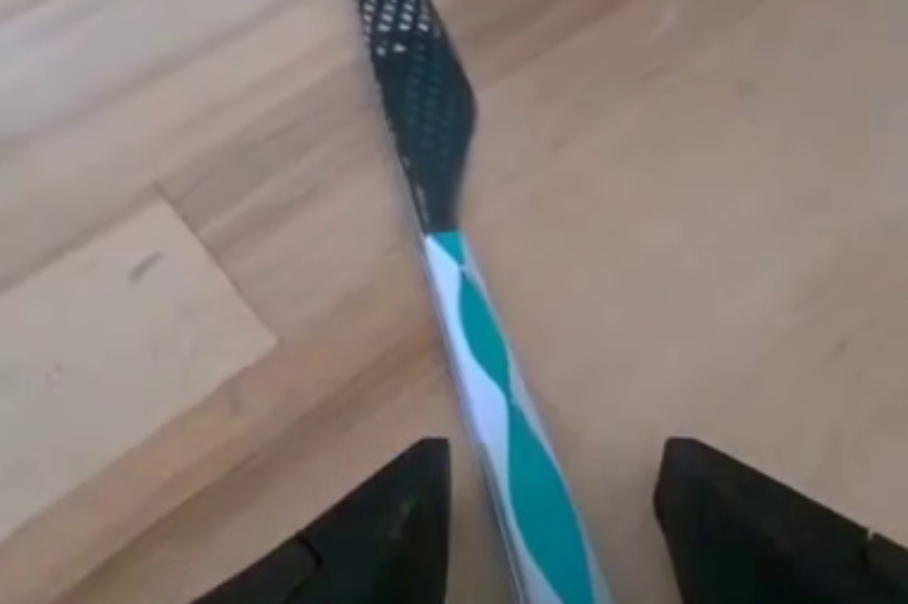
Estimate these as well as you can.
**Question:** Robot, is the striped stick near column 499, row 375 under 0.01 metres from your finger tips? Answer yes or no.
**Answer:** no

